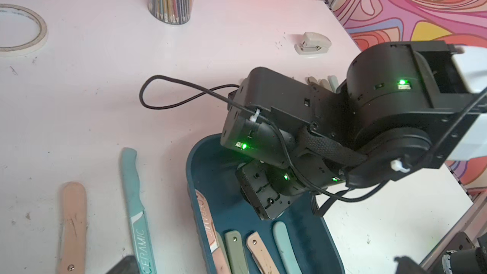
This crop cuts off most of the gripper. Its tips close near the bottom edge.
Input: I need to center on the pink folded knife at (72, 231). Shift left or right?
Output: left
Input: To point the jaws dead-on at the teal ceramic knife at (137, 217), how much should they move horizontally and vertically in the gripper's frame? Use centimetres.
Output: left: 15.3, down: 14.7
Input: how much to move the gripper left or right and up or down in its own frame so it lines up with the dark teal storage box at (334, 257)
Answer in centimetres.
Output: right: 9.0, down: 19.7
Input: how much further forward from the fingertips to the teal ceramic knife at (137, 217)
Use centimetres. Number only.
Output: 16.9
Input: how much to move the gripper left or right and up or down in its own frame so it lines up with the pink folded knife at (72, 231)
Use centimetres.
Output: left: 20.9, down: 13.6
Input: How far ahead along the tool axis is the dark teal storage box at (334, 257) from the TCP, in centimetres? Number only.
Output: 15.6
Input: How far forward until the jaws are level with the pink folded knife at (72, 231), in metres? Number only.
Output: 0.139
